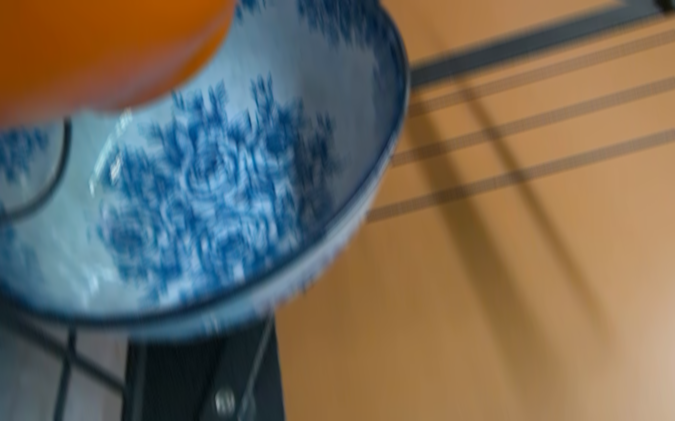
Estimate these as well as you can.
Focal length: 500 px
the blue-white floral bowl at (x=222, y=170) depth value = 0.167 m
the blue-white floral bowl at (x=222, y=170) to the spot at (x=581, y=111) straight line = 0.245 m
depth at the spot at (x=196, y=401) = 0.149 m
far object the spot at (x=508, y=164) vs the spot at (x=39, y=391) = The spot at (x=508, y=164)
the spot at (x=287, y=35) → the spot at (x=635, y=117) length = 0.242 m
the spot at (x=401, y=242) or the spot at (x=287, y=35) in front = The spot at (x=287, y=35)
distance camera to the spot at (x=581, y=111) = 0.316 m
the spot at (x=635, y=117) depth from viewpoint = 0.306 m
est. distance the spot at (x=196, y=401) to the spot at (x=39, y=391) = 0.045 m
